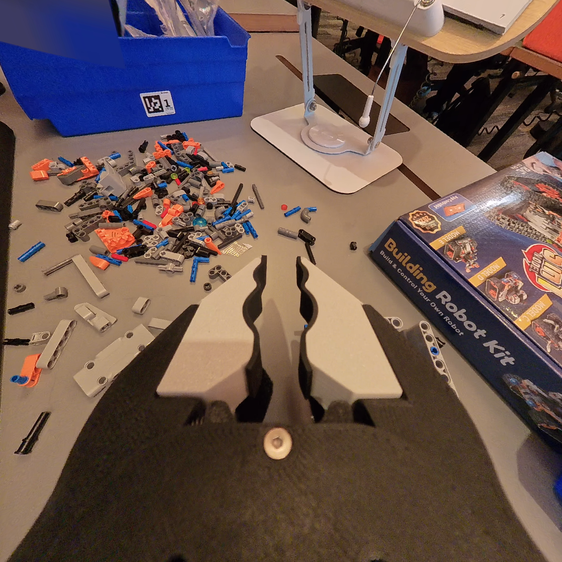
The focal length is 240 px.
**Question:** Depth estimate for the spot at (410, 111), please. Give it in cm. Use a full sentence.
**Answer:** The camera sees the spot at (410, 111) at a depth of 49.4 cm.

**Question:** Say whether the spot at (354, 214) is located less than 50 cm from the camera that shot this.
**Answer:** yes

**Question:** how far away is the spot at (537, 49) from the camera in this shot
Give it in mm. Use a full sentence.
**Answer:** The camera sees the spot at (537, 49) at a depth of 1016 mm.

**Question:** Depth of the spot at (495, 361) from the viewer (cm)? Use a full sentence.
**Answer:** Along the camera's viewing axis, the spot at (495, 361) is 19.7 cm out.

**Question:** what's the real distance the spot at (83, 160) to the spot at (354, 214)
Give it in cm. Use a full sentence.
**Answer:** The Euclidean distance from the spot at (83, 160) to the spot at (354, 214) measures 34.5 cm.

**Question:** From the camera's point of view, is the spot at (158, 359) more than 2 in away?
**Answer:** yes

